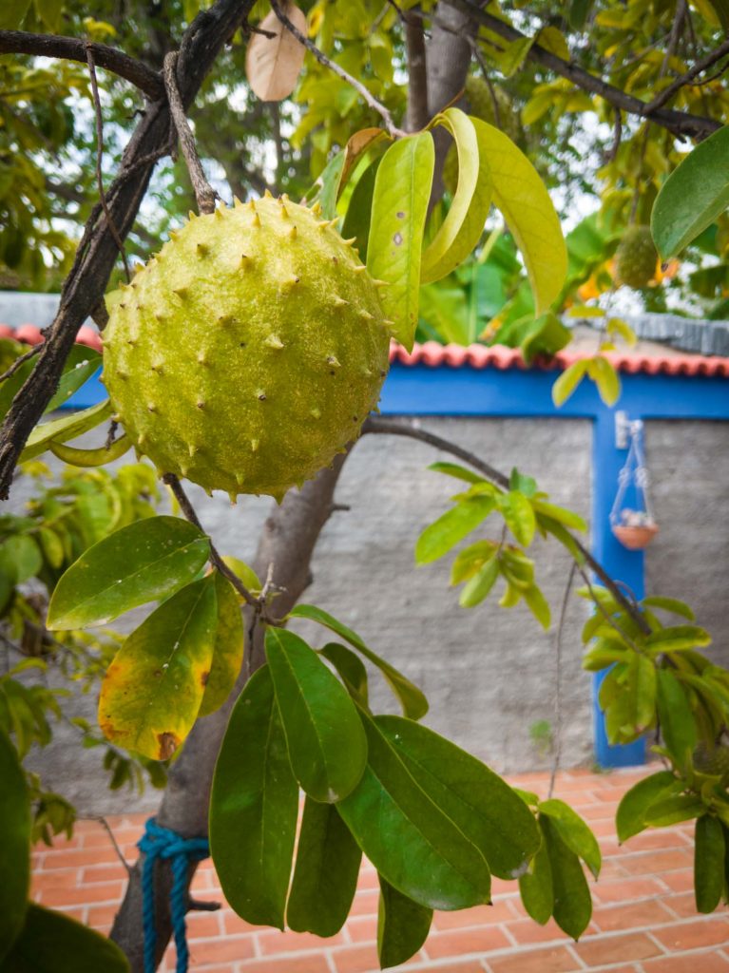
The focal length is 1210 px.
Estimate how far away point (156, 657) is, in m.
0.78
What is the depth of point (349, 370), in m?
0.74
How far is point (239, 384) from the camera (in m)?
0.73
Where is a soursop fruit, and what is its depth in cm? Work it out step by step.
Position in the image: (246, 348)
Edges: (173, 473), (322, 221)
Size in the image = √((322 - 173)² + (473 - 221)²) = 293 px
Real size ≈ 17.9 cm
Distance from the camera = focal length · real size / size in the image = 1210 · 17.9 / 293 = 73.9 cm
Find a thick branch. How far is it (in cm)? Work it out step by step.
Position in the image: (502, 484)
Edges: (372, 415), (648, 625)
Size in the image = √((648 - 372)² + (625 - 415)²) = 347 px
Real size ≈ 33.5 cm
Distance from the camera = focal length · real size / size in the image = 1210 · 33.5 / 347 = 116.8 cm
